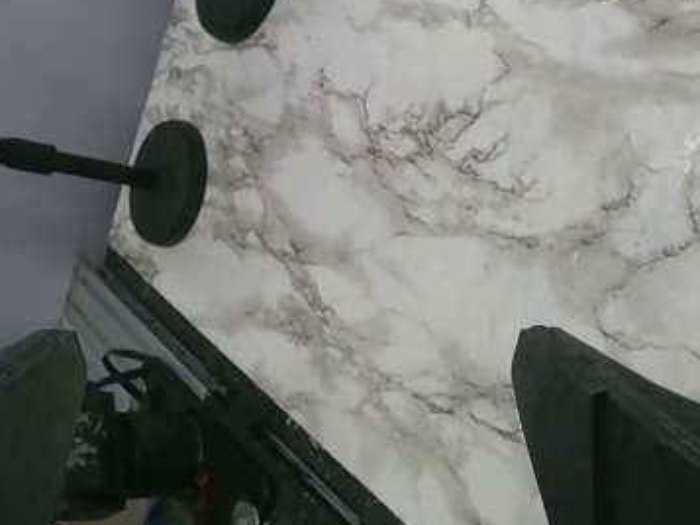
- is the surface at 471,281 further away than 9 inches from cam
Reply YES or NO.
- YES
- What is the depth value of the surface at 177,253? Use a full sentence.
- The surface at 177,253 appears at a camera distance of 25.4 inches.
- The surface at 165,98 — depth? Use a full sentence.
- In this image, the depth of the surface at 165,98 is roughly 27.1 inches.
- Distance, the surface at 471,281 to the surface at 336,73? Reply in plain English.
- Straight-line distance, the surface at 471,281 to the surface at 336,73: 7.3 inches.
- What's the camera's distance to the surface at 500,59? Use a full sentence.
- The photo places the surface at 500,59 at a depth of 16.2 inches.
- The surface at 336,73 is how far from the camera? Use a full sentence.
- Measured from the camera, the surface at 336,73 is 20.2 inches away.
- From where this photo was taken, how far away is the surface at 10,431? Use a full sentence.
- The distance from the camera to the surface at 10,431 is 4.5 inches.
